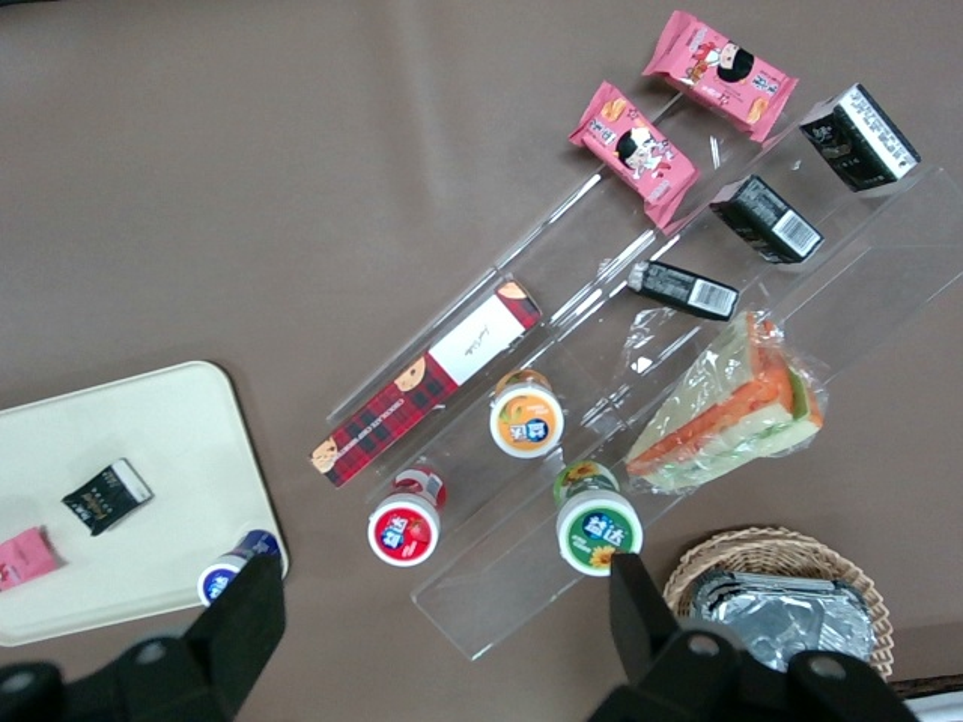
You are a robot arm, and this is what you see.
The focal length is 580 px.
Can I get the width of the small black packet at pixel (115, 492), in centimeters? It's about 5.1 cm across.
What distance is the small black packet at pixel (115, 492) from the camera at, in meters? 0.612 m or so.
